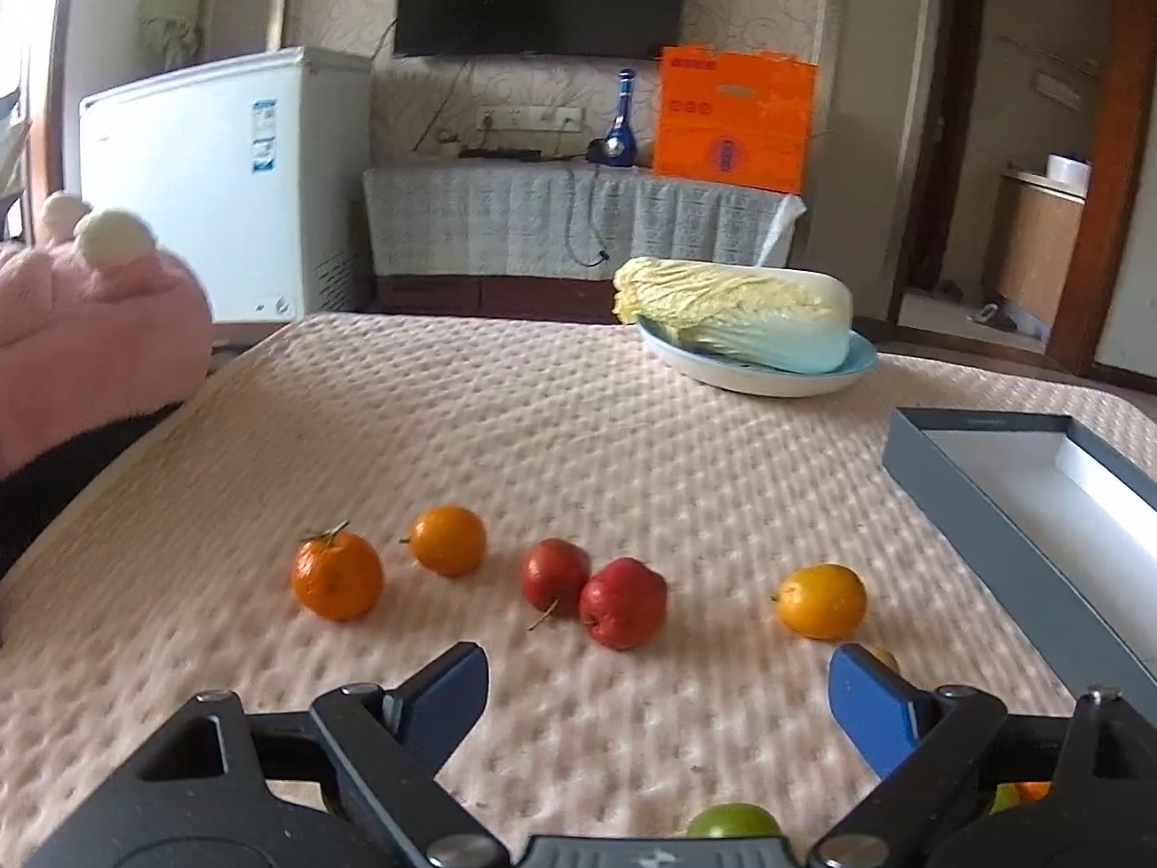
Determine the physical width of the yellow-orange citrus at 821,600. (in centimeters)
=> About 4 cm.
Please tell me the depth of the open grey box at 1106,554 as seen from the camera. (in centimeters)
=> Its depth is about 35 cm.
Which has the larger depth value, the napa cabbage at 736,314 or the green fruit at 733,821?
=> The napa cabbage is further.
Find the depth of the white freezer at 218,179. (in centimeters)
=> 131 cm or so.
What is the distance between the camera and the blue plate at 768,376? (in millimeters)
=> Maybe 462 mm.
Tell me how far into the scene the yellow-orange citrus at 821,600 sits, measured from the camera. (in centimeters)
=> Somewhere near 26 cm.
